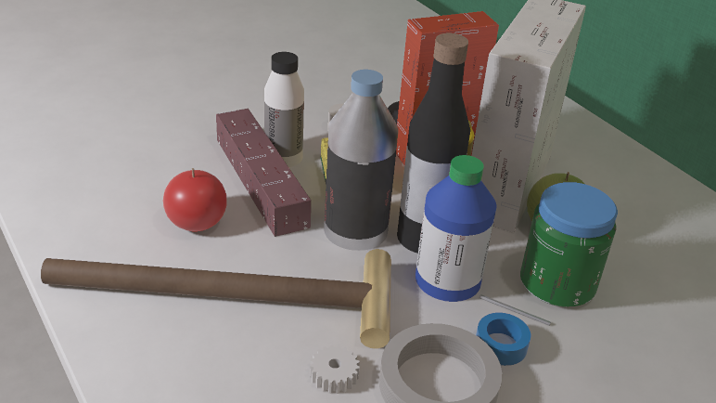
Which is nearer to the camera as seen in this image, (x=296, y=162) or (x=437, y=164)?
(x=437, y=164)

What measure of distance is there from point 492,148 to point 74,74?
603mm

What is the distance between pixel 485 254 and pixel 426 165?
103 millimetres

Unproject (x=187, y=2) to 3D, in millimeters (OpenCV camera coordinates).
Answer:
(-276, -322, 1340)

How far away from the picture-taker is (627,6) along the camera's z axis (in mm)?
1178

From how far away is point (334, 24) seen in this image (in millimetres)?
1306

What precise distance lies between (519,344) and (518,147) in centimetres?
21.0

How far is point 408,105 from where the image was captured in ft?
3.141

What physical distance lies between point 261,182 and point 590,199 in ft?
1.116

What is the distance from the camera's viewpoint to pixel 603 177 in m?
1.006

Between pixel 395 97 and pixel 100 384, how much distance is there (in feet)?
1.917

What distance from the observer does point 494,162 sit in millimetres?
870

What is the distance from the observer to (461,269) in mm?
791

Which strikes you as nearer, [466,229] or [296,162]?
[466,229]

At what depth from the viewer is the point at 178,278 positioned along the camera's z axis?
2.575 feet

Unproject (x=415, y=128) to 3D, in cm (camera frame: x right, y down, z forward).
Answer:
(5.6, -7.0, 79.8)

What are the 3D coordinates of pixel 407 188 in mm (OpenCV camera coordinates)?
(50, -14, 838)

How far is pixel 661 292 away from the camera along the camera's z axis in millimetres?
847

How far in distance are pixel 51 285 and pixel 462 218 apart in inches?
15.71

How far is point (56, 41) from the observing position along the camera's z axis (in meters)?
1.205
